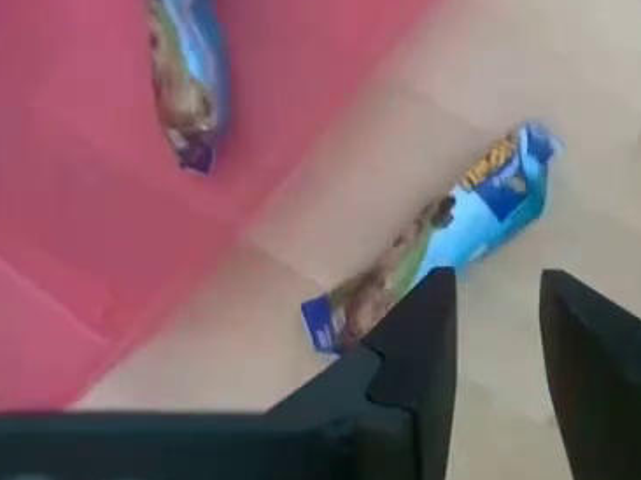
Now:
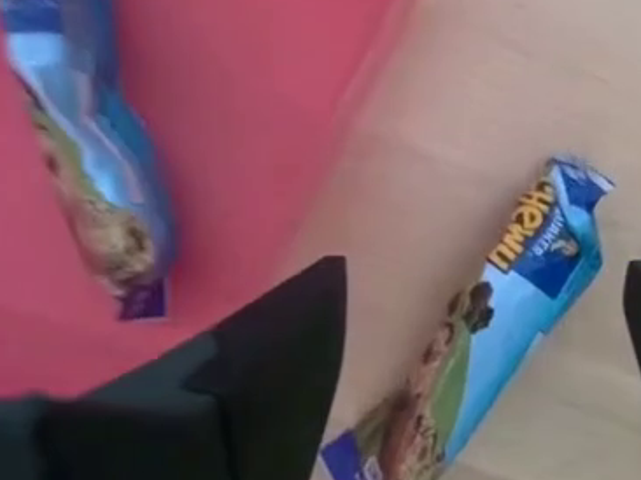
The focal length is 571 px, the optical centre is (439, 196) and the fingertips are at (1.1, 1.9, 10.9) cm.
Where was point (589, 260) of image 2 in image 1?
[533, 201]
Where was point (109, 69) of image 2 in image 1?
out of view
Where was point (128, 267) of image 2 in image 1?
[196, 125]
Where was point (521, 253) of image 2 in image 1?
[483, 181]
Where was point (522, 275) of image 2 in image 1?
[480, 197]
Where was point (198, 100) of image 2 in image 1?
[267, 21]
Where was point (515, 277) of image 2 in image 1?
[475, 197]
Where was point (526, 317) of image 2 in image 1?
[476, 230]
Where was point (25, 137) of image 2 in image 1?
[136, 17]
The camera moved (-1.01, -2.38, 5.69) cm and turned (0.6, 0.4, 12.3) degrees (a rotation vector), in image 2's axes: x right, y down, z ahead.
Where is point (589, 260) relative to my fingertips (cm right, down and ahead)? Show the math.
Match in image 1: (533, 201)
Lens distortion: small
With the camera's turn undone = (533, 201) rotated by (-0.6, -0.4, -12.3) degrees = (528, 187)
Parallax in y = 187 - 260 = -73 px
Pixels from centre = 187 - 196 = -9 px
Depth = (focal length * move down - pixels from centre * move ahead) / parallax = (571 * (-2.38) - (-9) * 5.69) / (-73) = (-1358.98 - (-51.21)) / (-73) = -1307.77 / (-73) = 17.9 cm
Right of the camera = (x - centre x) * depth / focal length = (589 - 439) * 17.9 / 571 = 4.7 cm
Down from the camera = (y - centre y) * depth / focal length = (260 - 196) * 17.9 / 571 = 2.0 cm
Offset = (right, down, depth) - fingertips = (4.7, 2.0, 17.9) - (1.1, 1.9, 10.9) = (3.6, 0.1, 7.0) cm
If I closed now, would that point be between the fingertips? no
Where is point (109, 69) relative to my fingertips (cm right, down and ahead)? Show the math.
Match in image 1: out of view, so can't triangulate
Depth by eye ≈ 17.9 cm
Right of the camera ≈ -10.5 cm
Down from the camera ≈ -4.0 cm
Offset = (right, down, depth) - fingertips = (-10.5, -4.0, 17.9) - (1.1, 1.9, 10.9) = (-11.6, -5.9, 7.0) cm
If I closed now, would that point be between the fingertips? no
